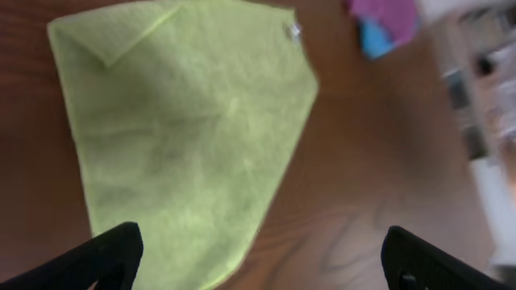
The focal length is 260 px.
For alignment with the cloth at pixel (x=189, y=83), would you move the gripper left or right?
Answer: Left
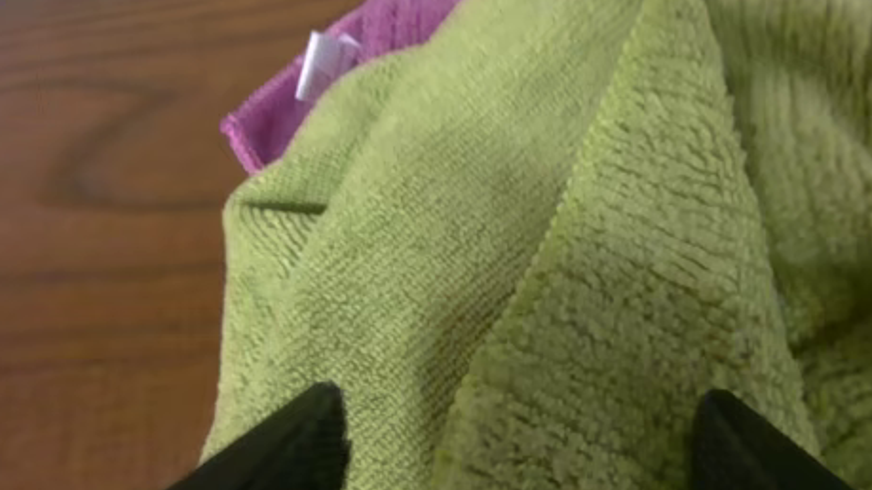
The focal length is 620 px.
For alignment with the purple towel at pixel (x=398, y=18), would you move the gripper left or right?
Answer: Left
